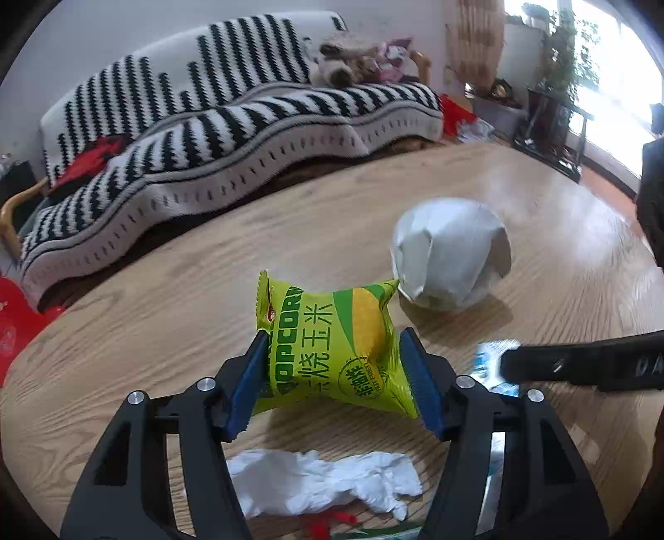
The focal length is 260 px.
the wooden table @ (x=166, y=312) camera depth: 7 in
point (x=377, y=208) camera depth: 10 in
the black-and-white striped sofa @ (x=228, y=125) camera depth: 21 in
